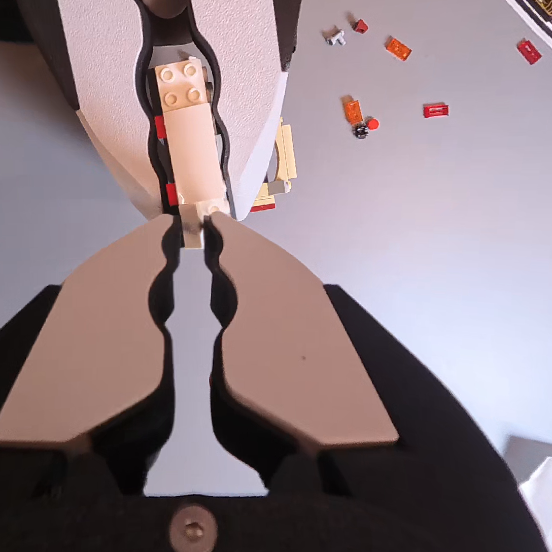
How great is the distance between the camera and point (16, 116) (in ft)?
0.893

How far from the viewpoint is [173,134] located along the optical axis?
0.132 meters

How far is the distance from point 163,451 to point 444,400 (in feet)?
1.101

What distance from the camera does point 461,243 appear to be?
1.191 ft

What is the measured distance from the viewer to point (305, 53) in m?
0.305

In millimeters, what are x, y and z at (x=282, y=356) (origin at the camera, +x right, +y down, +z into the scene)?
(0, 15, 81)

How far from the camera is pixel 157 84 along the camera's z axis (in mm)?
142

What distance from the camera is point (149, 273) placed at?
0.312 ft

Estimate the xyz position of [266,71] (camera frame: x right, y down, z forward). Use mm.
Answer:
(-4, -70, 136)

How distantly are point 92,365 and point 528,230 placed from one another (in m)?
0.379

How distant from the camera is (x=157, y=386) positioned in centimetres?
7.0

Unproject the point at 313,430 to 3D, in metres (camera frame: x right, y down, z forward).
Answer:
(0.005, 0.024, 0.069)

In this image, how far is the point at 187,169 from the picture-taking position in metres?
0.135

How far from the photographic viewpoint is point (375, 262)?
0.354 m
